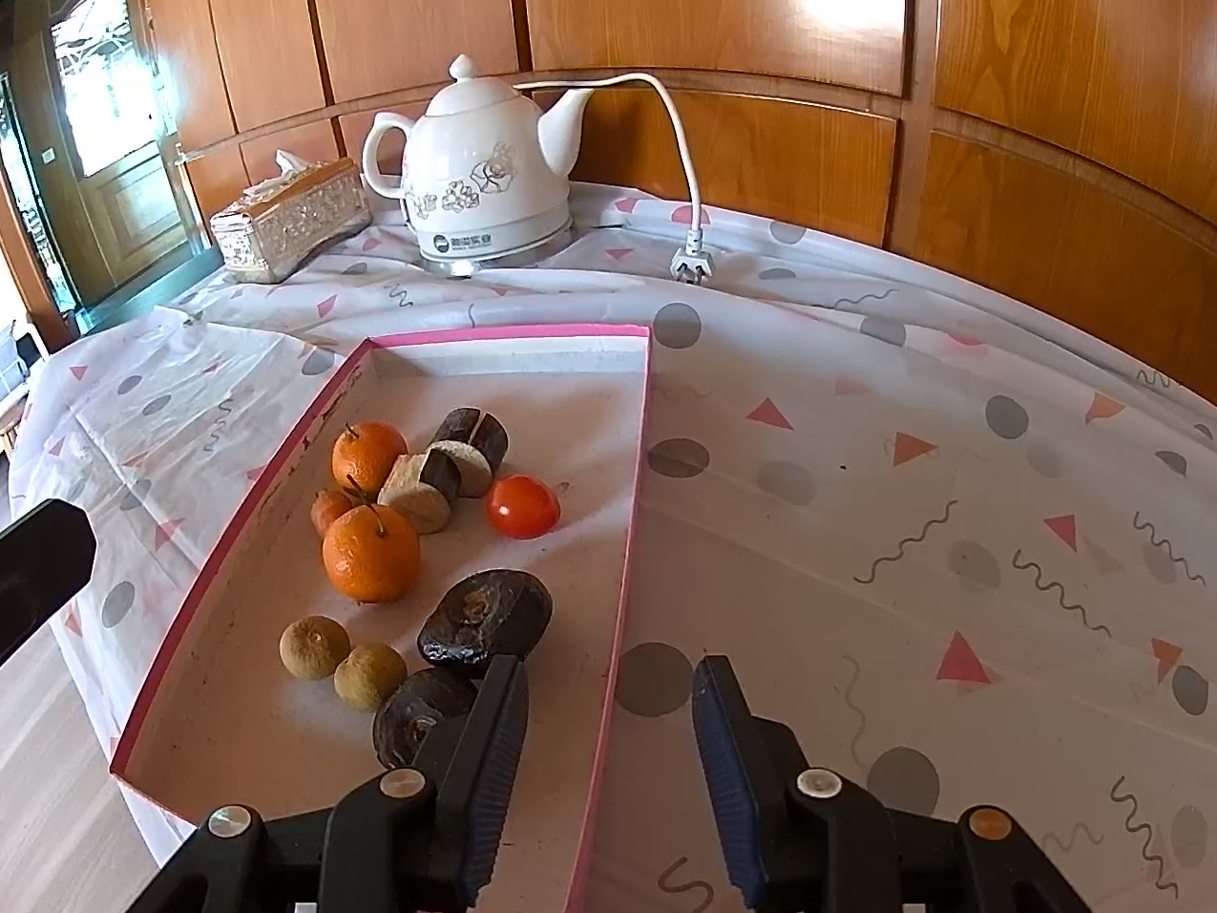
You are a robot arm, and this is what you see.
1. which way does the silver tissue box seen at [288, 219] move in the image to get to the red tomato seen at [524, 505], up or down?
down
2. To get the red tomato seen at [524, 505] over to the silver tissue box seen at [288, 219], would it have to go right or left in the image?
left
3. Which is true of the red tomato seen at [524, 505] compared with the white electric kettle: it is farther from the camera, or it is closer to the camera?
closer
